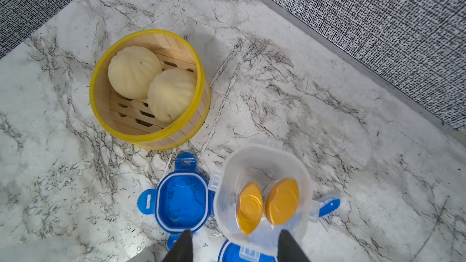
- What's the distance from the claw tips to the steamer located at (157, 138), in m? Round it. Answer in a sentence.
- From the end effector fingertips to the steamer located at (157, 138) it is 0.20m.
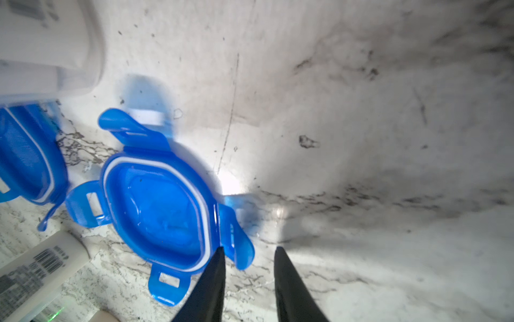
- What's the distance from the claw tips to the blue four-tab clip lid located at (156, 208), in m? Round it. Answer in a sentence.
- From the end effector fingertips to the blue four-tab clip lid located at (156, 208) it is 0.07m.
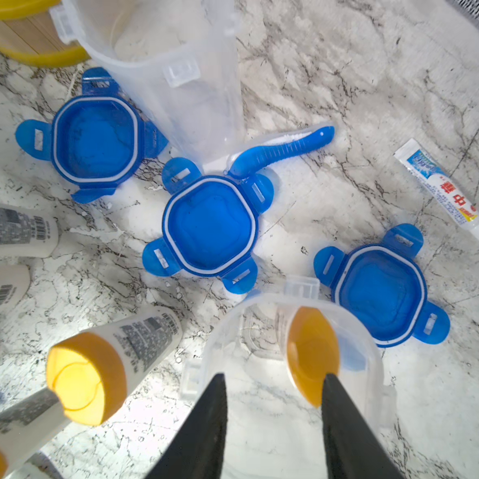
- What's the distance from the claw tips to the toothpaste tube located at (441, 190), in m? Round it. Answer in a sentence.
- From the end effector fingertips to the toothpaste tube located at (441, 190) it is 0.25m.
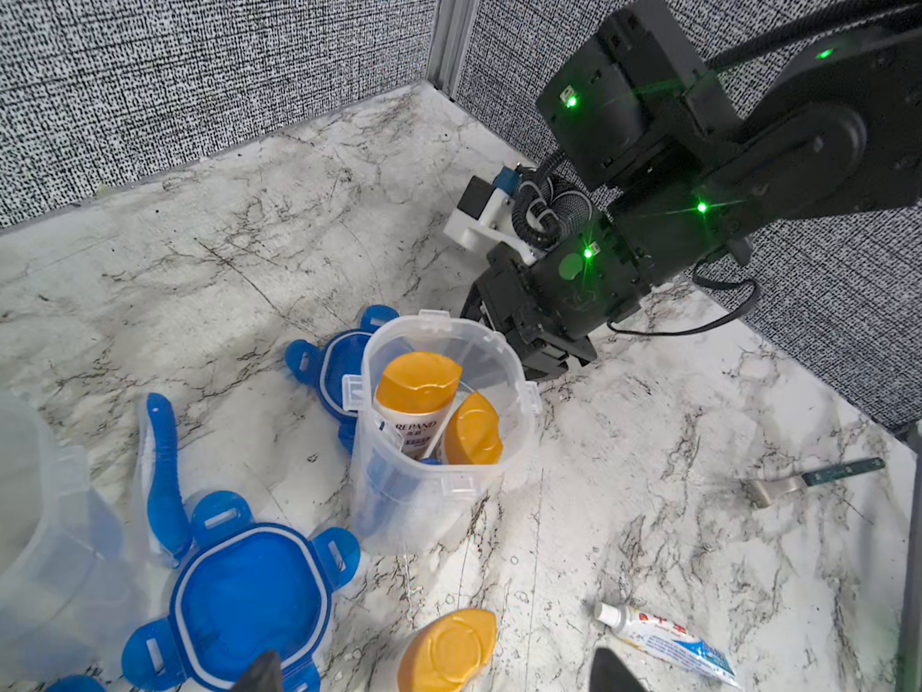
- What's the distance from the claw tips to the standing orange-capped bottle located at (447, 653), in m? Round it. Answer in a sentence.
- From the end effector fingertips to the standing orange-capped bottle located at (447, 653) it is 0.08m.
